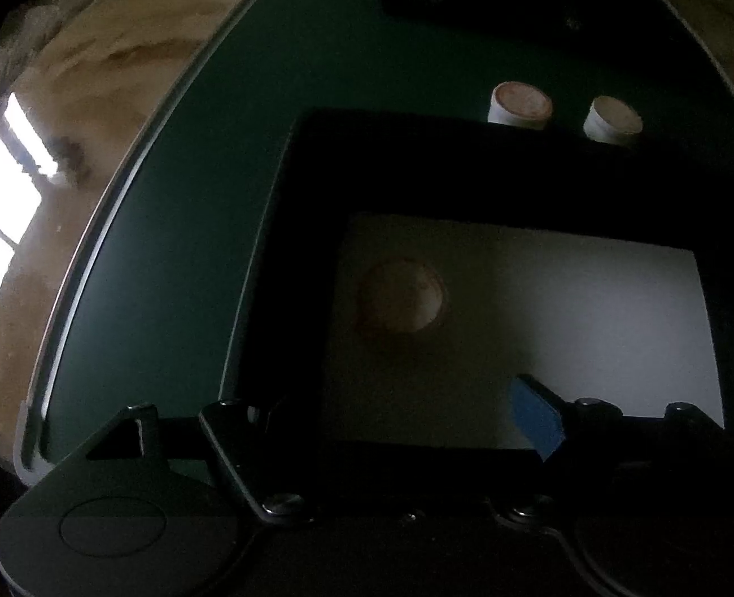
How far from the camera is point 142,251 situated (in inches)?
8.85

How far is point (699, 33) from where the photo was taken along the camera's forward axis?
1.273 ft

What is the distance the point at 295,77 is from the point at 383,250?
172mm

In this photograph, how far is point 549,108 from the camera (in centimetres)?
23.5

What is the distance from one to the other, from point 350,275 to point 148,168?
0.17 metres

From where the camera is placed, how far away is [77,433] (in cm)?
17.8

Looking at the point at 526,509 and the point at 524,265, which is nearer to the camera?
the point at 526,509

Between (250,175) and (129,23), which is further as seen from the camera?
(129,23)

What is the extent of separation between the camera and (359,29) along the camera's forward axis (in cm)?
31.6

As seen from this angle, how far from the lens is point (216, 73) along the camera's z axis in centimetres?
29.6

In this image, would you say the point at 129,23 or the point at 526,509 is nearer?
the point at 526,509

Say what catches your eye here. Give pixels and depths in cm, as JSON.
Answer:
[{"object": "green mat", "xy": [185, 208], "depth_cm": 23.7}, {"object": "black tray", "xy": [308, 232], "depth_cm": 19.2}]

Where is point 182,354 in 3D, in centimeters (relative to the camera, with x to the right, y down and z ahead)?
(-9.3, 2.9, 19.8)

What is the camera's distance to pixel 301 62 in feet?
0.97

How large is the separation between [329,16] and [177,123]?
0.18 metres

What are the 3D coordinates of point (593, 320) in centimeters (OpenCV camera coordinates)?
(11.5, 1.2, 19.5)

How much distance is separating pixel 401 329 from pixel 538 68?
0.27 m

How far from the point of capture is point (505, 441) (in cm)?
17.4
